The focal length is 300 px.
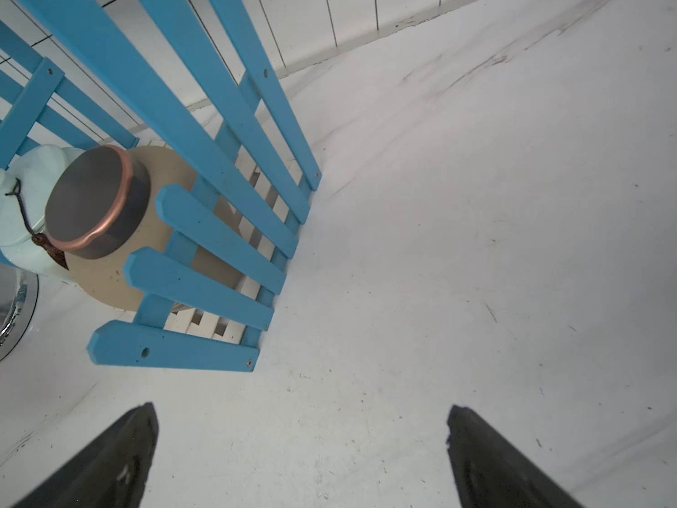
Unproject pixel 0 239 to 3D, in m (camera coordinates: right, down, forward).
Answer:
(-0.292, -0.011, 0.228)

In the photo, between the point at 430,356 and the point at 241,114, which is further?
the point at 430,356

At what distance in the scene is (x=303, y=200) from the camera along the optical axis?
30.9 cm

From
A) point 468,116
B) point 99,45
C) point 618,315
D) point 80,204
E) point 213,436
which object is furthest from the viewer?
point 468,116

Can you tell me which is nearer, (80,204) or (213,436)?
(80,204)

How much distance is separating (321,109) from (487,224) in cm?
22.3

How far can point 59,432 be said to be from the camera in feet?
1.003

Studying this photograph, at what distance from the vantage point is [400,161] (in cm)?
32.5

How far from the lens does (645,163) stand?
0.917ft

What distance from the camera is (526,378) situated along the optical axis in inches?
9.67

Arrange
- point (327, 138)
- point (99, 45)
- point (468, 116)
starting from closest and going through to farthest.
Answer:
point (99, 45) < point (468, 116) < point (327, 138)

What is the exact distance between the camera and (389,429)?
25.0cm

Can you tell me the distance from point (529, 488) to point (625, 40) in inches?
16.09

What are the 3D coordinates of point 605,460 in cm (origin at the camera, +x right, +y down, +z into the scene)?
(17.3, 12.6, 22.3)

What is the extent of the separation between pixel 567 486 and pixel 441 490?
7.9 cm

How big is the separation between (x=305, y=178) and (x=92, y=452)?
0.284 m

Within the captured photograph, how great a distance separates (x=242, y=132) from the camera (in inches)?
8.03

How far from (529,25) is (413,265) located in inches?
10.93

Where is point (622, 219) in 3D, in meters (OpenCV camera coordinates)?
(0.222, -0.025, 0.269)

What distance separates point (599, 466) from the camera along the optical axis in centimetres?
22.3

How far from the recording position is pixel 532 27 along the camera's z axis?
1.135 ft

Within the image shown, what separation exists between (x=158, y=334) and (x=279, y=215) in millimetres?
176

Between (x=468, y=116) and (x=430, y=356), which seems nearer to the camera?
(x=430, y=356)
